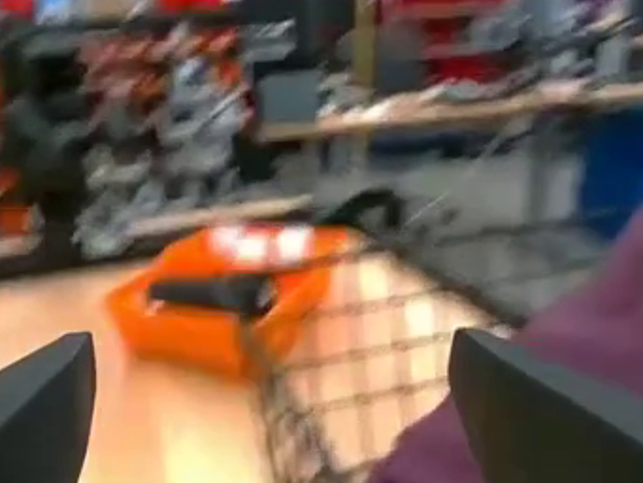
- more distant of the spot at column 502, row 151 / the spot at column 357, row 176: the spot at column 502, row 151
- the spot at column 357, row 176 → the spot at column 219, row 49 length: 1.4 m
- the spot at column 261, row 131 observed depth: 2.2 m
